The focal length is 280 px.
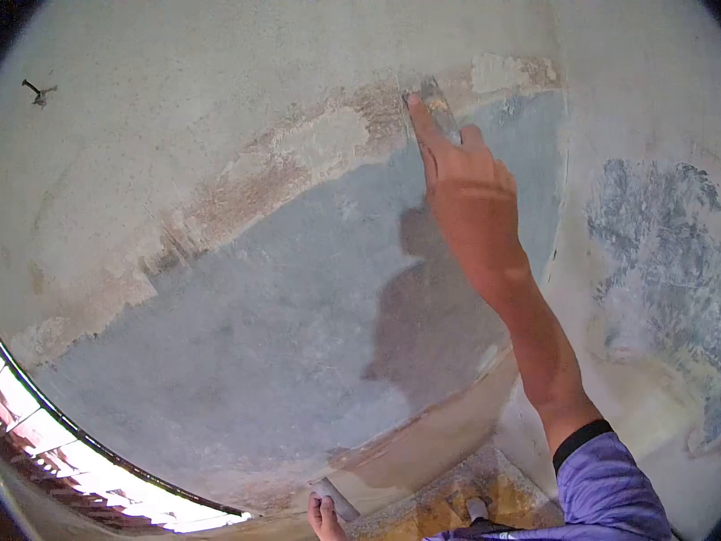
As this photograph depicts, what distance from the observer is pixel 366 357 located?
0.383 metres

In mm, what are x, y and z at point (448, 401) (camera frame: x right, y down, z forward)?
(221, 333, 622)

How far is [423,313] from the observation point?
0.391m

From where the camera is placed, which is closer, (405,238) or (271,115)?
(271,115)

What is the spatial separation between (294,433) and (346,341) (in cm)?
20.7

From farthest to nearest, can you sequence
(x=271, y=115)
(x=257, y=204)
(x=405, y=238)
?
(x=405, y=238) > (x=257, y=204) > (x=271, y=115)

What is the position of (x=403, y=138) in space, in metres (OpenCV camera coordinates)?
(0.043, -0.134, 0.256)

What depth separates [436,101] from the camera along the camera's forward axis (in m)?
0.220

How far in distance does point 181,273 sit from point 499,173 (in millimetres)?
286

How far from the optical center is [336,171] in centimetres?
24.4

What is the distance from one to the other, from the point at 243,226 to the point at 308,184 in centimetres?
6.9

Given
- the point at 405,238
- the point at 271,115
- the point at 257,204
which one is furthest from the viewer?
the point at 405,238

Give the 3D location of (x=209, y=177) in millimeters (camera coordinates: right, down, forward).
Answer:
(-124, -76, 193)

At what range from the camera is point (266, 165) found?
21.3 cm

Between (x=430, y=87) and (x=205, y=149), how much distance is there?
209 millimetres

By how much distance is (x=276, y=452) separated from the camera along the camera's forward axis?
404 mm

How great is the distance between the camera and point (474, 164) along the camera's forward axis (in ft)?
0.612

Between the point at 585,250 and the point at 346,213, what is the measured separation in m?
0.539

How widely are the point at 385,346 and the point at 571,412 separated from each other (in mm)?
274

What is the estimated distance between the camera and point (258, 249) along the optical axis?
0.245m

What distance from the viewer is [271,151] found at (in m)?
0.209

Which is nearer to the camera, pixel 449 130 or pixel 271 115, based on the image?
pixel 271 115
